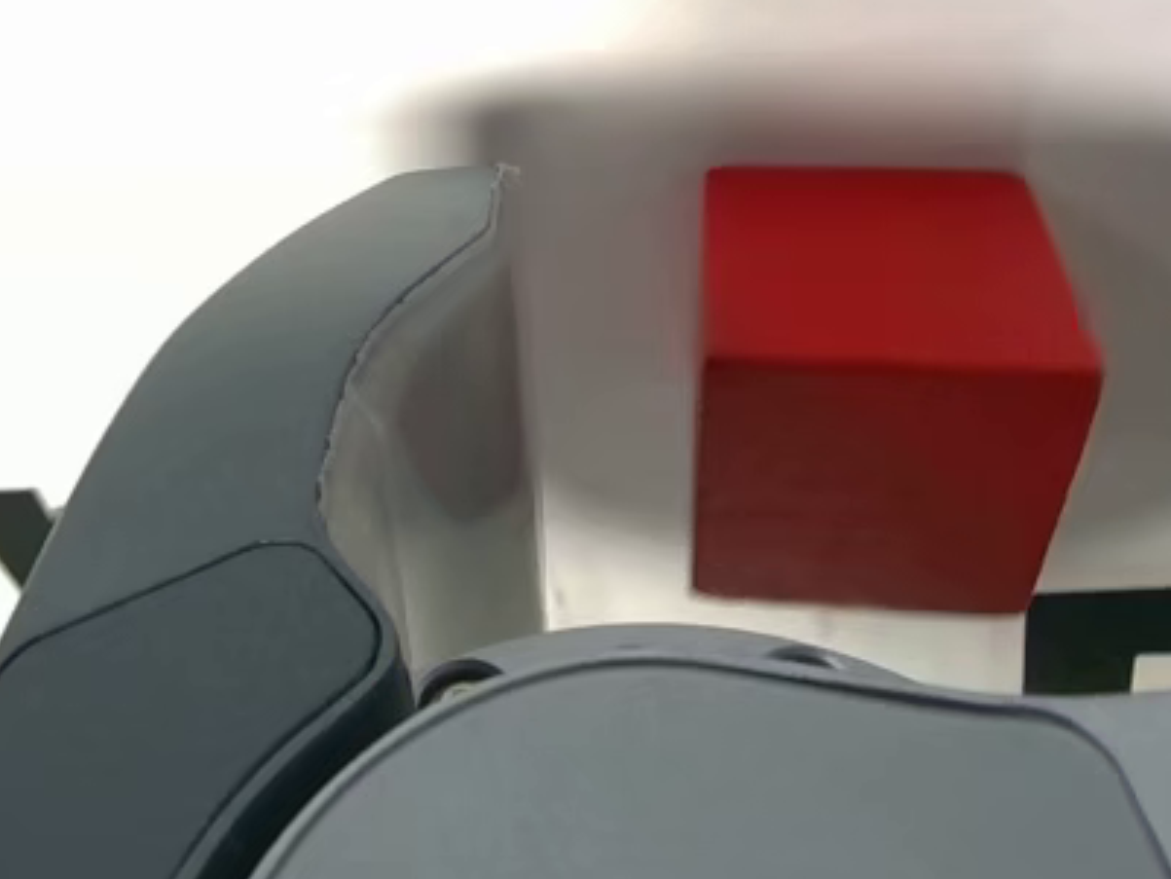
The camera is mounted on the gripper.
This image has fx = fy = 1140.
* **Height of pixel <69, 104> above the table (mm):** 0
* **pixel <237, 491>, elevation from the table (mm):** 80
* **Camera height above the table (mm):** 132
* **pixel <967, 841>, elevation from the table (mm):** 103
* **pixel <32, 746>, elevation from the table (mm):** 100
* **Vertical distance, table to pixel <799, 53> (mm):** 0
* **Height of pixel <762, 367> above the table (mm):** 43
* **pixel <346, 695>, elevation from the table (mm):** 96
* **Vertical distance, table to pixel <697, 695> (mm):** 96
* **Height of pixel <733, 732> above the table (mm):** 98
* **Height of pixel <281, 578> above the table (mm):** 88
